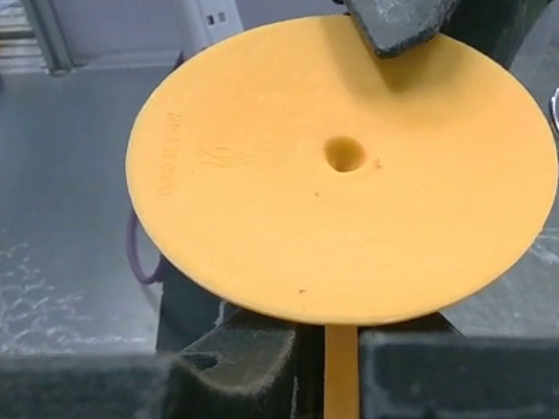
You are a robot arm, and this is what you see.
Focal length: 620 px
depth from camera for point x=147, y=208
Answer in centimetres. ~9.9 centimetres
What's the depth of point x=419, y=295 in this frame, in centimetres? ~8.7 centimetres
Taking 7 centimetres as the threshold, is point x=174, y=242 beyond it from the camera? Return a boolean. true
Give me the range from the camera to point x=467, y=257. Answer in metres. ~0.091 metres
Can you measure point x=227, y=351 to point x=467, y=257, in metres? ~0.037 metres
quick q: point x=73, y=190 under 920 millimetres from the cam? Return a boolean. true
